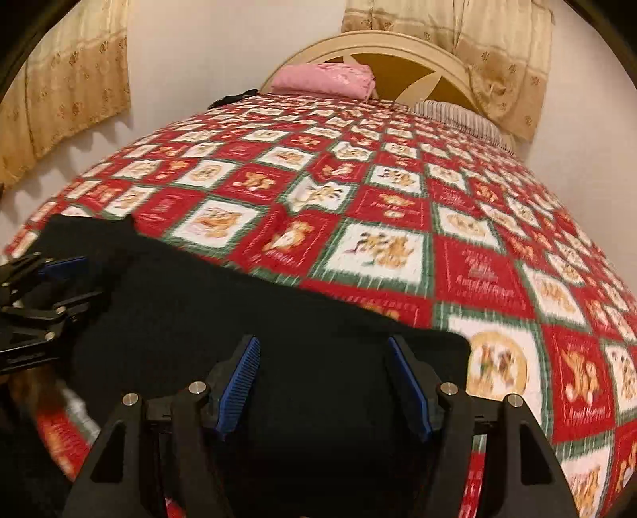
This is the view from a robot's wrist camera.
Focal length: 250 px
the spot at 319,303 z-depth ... 13.6 centimetres
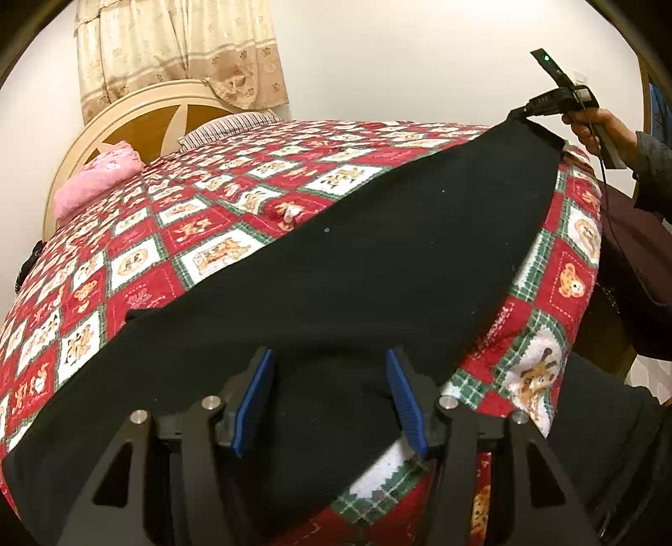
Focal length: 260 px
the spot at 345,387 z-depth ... 10.8 centimetres
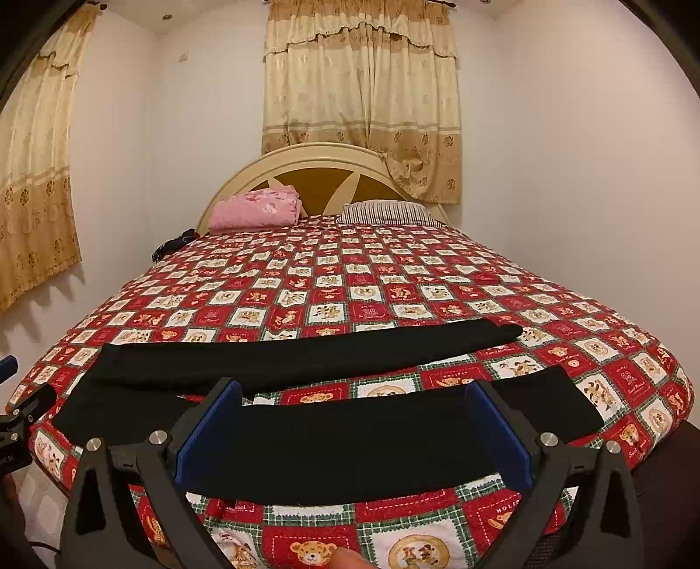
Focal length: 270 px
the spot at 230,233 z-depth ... 147.4 centimetres
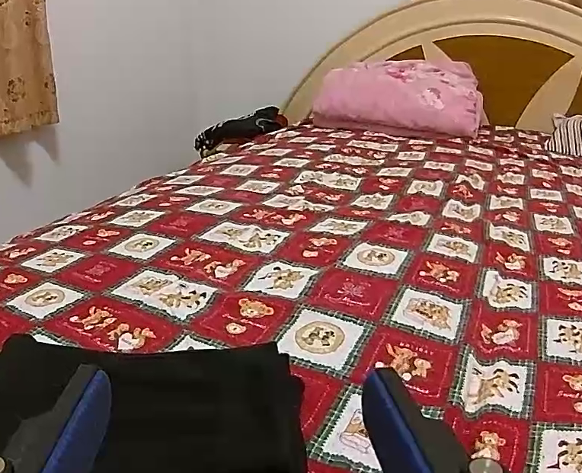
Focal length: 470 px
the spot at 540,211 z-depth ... 81.7 centimetres
